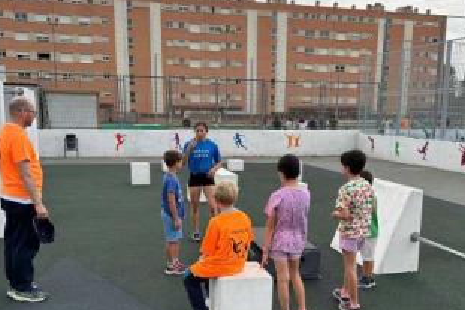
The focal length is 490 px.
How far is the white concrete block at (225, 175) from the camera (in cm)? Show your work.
Endpoints: (213, 176), (238, 176)
True size: about 40.5 cm
Size in the image = 238 - 213 = 25 px
Depth = focal length * true size / size in the image = 490 * 40.5 / 25 = 793.8 cm
